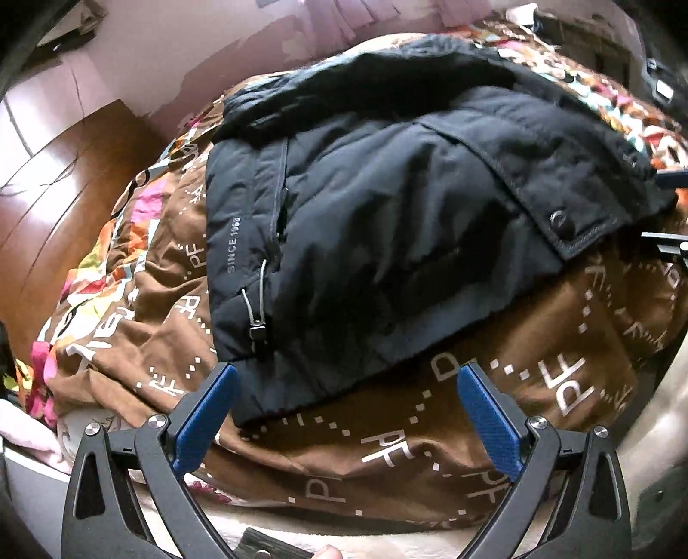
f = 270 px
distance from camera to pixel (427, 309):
12.4 centimetres
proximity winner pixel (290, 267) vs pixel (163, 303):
pixel (290, 267)
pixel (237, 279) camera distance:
17.8 centimetres
